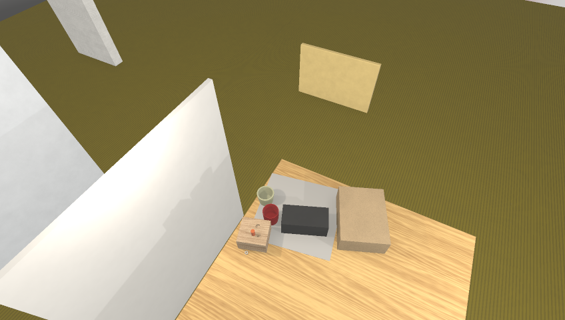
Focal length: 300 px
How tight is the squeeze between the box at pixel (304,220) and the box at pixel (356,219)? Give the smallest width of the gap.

0.036 m.

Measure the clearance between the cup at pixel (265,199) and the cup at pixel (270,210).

0.023 m.

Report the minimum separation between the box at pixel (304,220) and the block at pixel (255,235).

0.037 m.

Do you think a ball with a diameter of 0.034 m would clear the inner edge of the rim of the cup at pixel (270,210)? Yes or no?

Yes.

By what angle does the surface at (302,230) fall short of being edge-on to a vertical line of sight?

0 deg.

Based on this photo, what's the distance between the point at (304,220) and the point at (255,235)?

0.173 m.

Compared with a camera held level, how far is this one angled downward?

52 deg.

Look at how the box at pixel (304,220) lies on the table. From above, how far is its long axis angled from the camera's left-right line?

5 deg.

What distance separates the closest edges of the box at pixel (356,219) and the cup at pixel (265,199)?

0.234 m.

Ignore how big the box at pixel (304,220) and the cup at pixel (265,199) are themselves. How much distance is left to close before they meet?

0.055 m.

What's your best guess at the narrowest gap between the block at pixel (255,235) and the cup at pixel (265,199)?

0.079 m.

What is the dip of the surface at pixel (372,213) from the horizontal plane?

0 deg.

